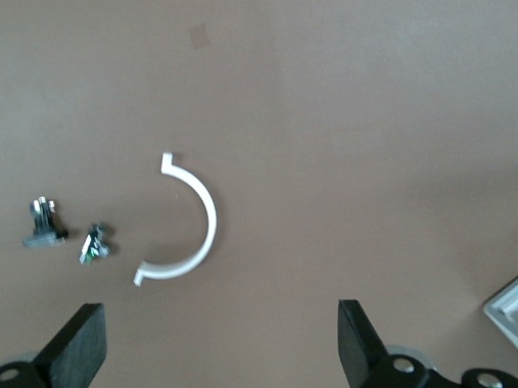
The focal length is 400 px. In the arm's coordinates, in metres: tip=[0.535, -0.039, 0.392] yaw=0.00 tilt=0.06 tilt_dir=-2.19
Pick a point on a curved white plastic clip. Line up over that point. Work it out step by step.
Curved white plastic clip: pixel (157, 272)
Going straight down, the gripper lands at: (251, 166)
Error right in the image: about -0.137 m
Error up in the image: about -0.148 m
Image right, in the arm's axes = (cos(yaw), sin(yaw)) = (cos(0.00), sin(0.00)) = (1.000, 0.000)
Image up, in the arm's axes = (-sin(yaw), cos(yaw)) = (0.000, 1.000)
Move = error right * image right + error up * image up = -0.137 * (1.000, 0.000) + (-0.148) * (0.000, 1.000) = (-0.137, -0.148) m
Goal = tip + move = (0.535, -0.039) + (-0.137, -0.148) = (0.398, -0.187) m
Length of the move = sqrt((-0.137)^2 + (-0.148)^2) = 0.202 m
Lined up already (within 0.02 m)? 0.202 >= 0.02, so no
